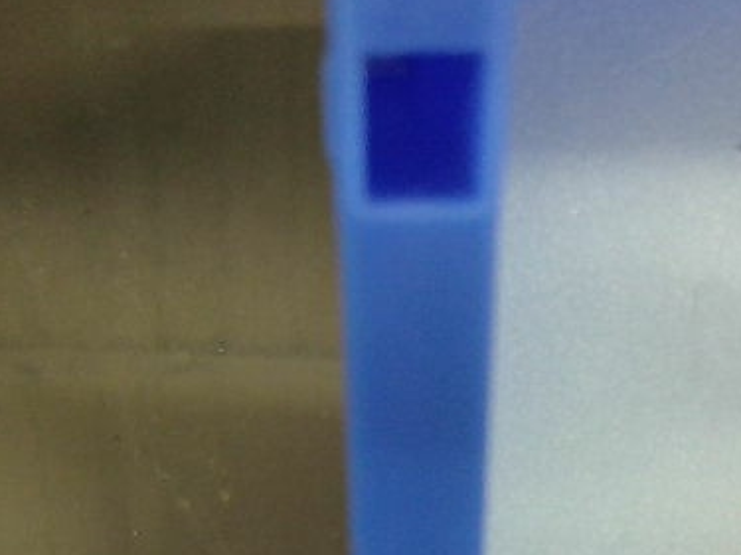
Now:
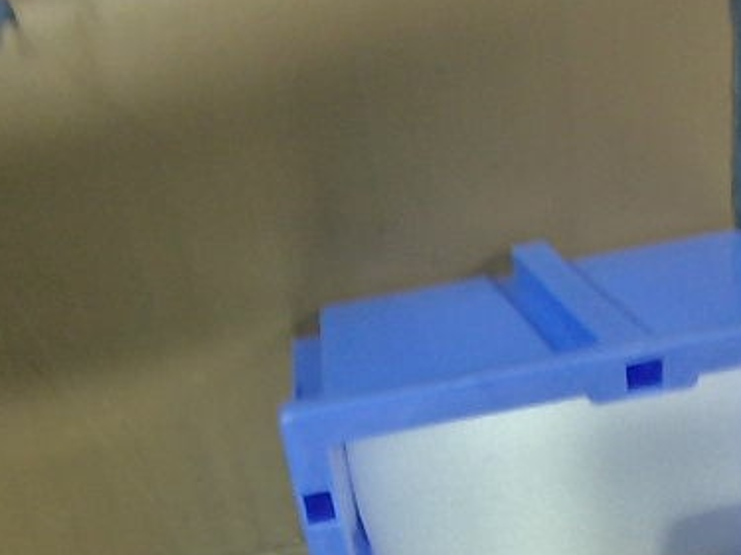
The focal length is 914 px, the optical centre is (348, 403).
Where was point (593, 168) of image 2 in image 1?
out of view
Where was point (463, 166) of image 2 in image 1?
out of view
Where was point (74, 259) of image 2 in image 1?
out of view
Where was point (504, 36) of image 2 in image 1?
out of view
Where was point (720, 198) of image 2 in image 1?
out of view
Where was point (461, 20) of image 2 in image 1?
out of view
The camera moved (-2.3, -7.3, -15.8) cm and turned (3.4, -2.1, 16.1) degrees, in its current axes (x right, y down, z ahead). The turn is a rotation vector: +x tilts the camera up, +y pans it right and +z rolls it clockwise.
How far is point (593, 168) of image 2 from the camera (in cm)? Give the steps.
Match in image 1: out of view, so can't triangulate
Depth: about 37.5 cm
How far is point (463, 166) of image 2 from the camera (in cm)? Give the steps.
Match in image 1: out of view, so can't triangulate
Depth: about 37.2 cm
